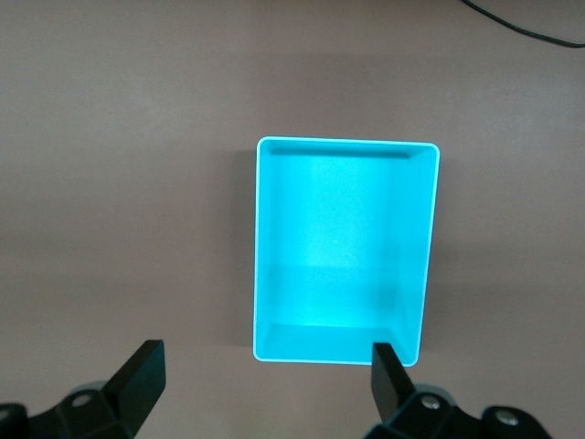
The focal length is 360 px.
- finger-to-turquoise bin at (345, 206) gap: 422 mm
